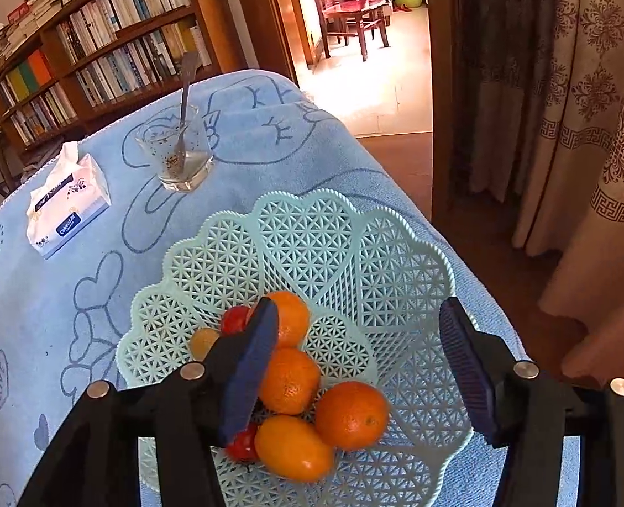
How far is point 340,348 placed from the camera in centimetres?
20.7

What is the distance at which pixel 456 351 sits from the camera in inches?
3.72

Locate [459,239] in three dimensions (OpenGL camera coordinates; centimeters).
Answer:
(47.6, 3.8, -102.9)

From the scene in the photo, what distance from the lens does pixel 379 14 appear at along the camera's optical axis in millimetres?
2235

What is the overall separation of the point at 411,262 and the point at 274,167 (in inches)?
7.71

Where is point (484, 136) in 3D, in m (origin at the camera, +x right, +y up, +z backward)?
(0.523, 0.355, -0.897)

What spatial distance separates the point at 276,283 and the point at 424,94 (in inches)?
76.87

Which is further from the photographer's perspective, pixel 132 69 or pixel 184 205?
pixel 132 69

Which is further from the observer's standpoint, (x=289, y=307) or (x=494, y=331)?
(x=289, y=307)

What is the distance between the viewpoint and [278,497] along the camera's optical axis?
15.5cm

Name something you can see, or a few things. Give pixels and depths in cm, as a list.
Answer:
- oranges (352, 416): 15.3 cm
- basket (404, 278): 18.7 cm
- red tomato (234, 319): 21.8 cm

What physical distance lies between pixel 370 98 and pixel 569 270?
1.63 m

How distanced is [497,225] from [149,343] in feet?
3.57

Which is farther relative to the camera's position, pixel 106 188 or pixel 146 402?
pixel 106 188

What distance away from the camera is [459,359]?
9.0 cm

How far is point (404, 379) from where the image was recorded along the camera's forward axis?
0.17m

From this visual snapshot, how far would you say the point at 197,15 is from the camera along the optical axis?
2.870 feet

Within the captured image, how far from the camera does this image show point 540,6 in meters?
0.52
